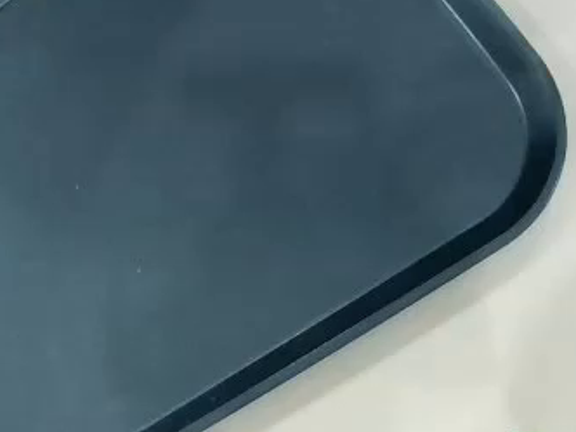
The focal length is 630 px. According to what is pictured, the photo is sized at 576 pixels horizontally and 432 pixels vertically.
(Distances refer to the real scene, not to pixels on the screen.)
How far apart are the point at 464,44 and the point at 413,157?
0.195 feet

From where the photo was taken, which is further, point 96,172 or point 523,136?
point 96,172

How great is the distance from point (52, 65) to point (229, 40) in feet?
0.309

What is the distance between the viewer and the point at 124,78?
0.962ft

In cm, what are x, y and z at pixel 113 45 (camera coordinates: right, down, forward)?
(-8.7, -8.6, 29.9)

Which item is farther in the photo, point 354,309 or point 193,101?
point 193,101

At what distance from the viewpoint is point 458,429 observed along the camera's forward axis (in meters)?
0.235

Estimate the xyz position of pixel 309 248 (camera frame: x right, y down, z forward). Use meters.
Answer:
(0.009, 0.014, 0.260)

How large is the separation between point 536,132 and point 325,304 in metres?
0.116

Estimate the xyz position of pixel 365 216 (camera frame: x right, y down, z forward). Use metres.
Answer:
(0.032, 0.000, 0.259)

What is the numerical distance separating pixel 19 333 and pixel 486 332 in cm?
20.9

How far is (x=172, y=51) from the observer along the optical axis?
29.2cm

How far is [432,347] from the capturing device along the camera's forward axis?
245 millimetres

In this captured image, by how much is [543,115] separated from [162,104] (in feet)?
0.557

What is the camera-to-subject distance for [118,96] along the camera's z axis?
11.47 inches

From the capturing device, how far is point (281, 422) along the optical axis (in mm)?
247

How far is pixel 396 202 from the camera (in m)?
0.258

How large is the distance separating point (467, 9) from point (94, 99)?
0.180 m

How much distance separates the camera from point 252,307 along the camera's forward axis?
0.846ft

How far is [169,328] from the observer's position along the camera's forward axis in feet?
0.858
